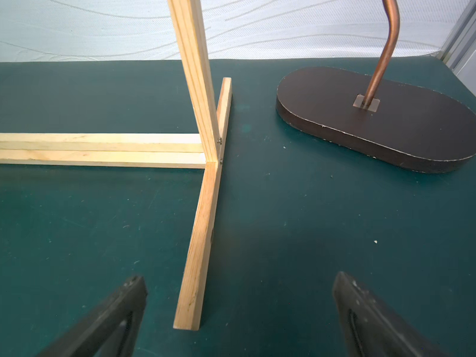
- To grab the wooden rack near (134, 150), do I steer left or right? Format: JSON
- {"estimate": "left"}
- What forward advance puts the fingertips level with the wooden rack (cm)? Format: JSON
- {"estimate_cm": 15.2}
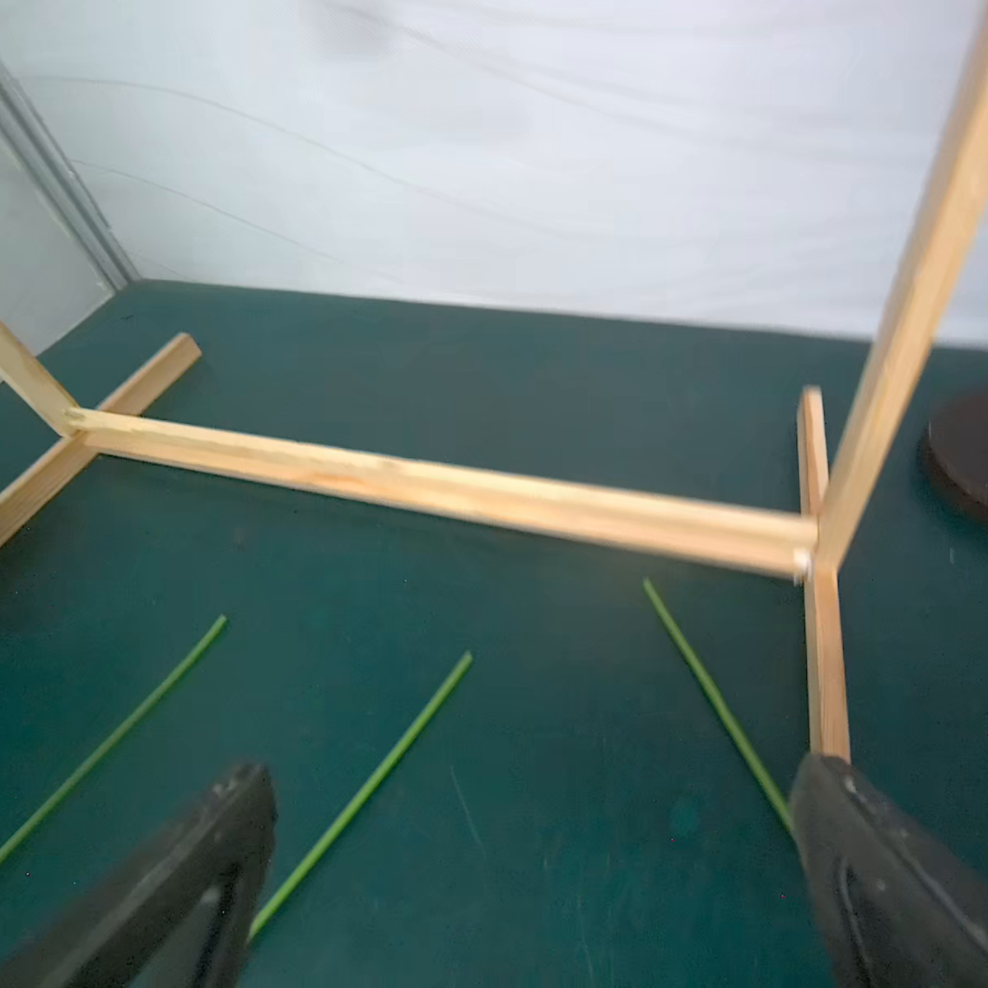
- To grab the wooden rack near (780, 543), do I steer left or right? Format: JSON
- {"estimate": "right"}
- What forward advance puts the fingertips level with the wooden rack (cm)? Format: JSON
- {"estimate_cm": 21.3}
